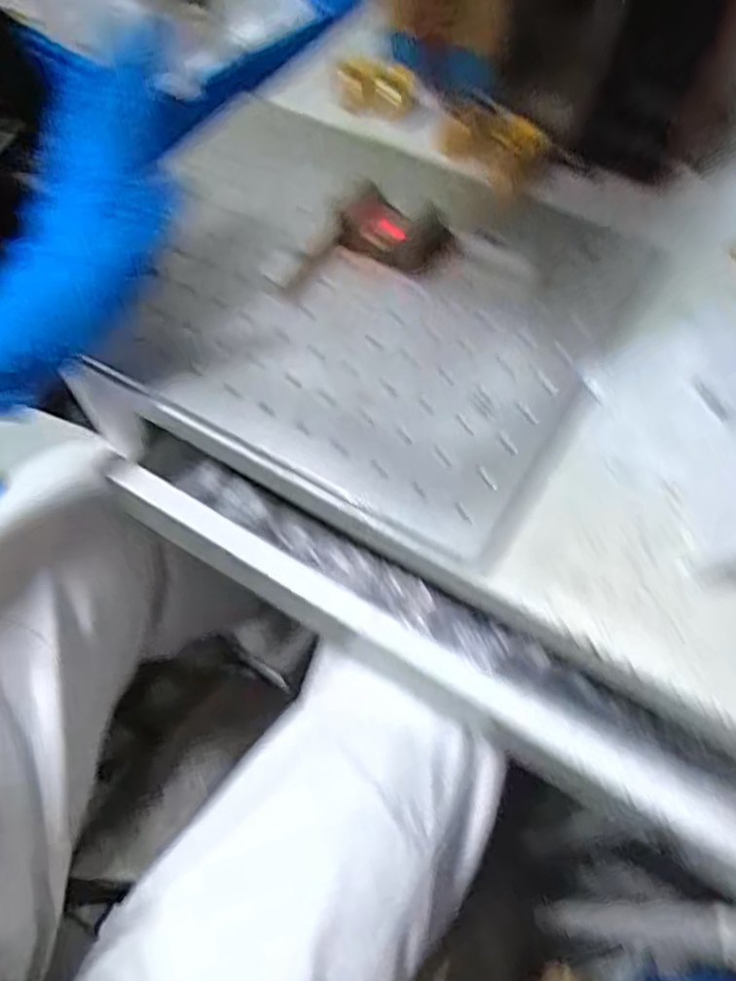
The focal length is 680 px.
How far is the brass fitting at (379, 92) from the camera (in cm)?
52.5
